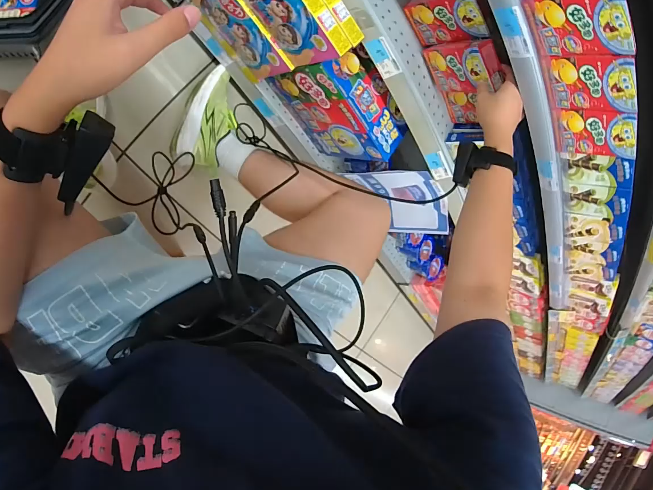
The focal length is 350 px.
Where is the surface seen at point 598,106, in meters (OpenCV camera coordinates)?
(0.406, -0.185, 0.370)

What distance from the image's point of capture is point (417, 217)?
0.894m

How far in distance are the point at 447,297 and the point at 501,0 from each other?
0.396 meters

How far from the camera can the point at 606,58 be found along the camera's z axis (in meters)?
0.304

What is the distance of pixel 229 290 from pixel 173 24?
10.46 inches

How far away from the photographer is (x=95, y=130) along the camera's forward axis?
0.668ft

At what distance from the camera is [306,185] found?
0.672 meters

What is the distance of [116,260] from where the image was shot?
1.075 feet

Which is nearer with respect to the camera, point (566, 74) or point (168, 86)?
point (566, 74)

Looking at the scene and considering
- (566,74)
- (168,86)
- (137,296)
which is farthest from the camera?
(168,86)

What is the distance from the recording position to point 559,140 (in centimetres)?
47.4

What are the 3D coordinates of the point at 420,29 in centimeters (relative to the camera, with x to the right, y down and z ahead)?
(18.3, -39.8, 55.3)

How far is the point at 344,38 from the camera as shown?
48.9cm

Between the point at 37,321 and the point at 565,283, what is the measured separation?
110.4cm

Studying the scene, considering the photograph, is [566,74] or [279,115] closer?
[566,74]

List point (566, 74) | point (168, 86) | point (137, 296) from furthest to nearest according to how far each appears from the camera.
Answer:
point (168, 86) > point (566, 74) > point (137, 296)

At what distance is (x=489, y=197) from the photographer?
0.437 m

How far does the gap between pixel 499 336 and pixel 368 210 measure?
1.294ft

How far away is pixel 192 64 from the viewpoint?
749 mm

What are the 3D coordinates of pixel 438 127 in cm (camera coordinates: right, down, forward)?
(23.7, -23.8, 67.5)

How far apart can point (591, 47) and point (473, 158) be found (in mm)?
253

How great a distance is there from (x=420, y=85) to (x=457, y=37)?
12.3cm

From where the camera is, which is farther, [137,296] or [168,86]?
[168,86]
